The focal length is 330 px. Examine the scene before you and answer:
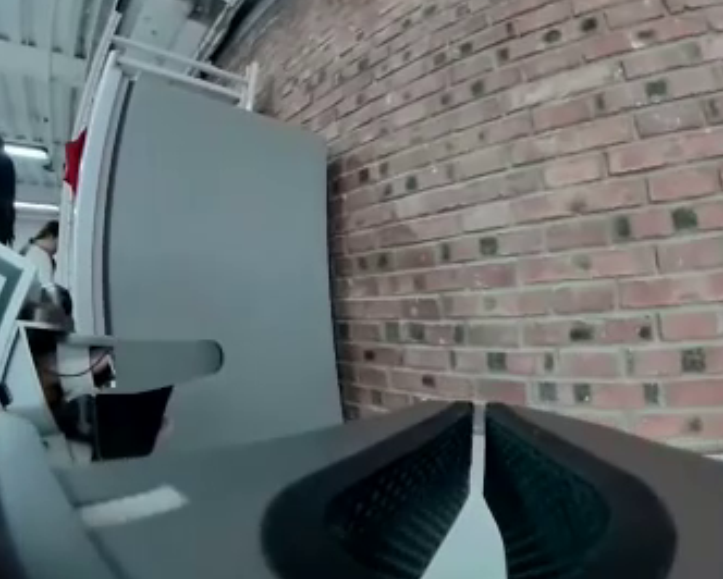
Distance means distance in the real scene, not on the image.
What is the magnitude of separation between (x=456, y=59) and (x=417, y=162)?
0.850ft

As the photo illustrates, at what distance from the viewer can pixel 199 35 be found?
1.62 meters

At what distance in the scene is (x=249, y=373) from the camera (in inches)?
28.19

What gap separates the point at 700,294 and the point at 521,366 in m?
0.34

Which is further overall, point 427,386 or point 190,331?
point 427,386

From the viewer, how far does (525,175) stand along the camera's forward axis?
52.5 cm

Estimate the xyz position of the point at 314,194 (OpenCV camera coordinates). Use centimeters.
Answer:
(-12.5, -23.5, 84.3)

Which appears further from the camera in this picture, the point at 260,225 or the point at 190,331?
the point at 260,225

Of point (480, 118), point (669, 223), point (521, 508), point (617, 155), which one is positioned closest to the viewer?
point (521, 508)

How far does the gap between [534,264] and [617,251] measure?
5.95 inches

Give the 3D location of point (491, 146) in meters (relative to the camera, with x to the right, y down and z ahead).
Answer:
(0.245, -0.284, 0.575)

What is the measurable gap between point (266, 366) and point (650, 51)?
974mm

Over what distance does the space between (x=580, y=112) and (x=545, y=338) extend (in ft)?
1.39

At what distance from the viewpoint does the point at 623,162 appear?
38.8 cm

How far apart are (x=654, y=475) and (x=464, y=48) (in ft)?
2.68

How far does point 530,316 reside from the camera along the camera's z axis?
0.55 m

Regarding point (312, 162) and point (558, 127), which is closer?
point (558, 127)

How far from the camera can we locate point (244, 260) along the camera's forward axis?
0.72 metres

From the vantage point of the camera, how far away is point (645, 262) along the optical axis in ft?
1.25

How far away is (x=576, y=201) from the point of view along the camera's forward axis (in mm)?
459

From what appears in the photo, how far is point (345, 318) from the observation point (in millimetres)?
944

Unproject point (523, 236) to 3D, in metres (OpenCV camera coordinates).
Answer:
(0.291, -0.095, 0.541)

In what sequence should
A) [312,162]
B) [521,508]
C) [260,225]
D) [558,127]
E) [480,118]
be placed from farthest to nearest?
1. [312,162]
2. [260,225]
3. [480,118]
4. [558,127]
5. [521,508]
